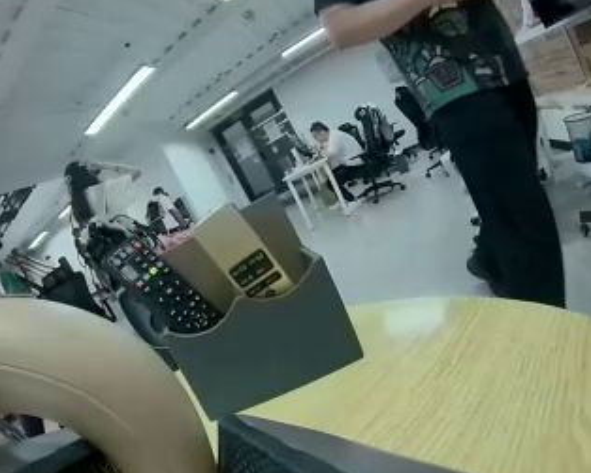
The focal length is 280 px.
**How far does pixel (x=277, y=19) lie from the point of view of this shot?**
Roughly 13.3 ft

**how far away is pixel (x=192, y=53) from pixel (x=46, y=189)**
Roughly 11.0 ft

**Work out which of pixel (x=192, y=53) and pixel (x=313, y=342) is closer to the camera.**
Pixel (x=313, y=342)

